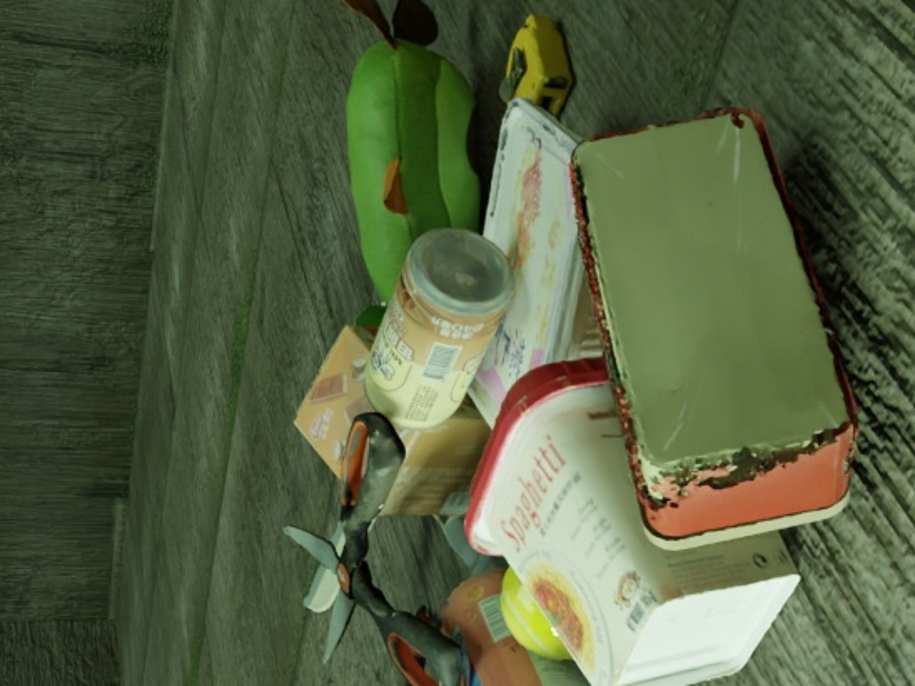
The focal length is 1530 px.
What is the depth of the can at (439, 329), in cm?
83.2
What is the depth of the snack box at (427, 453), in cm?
94.9
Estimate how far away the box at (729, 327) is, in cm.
60.6
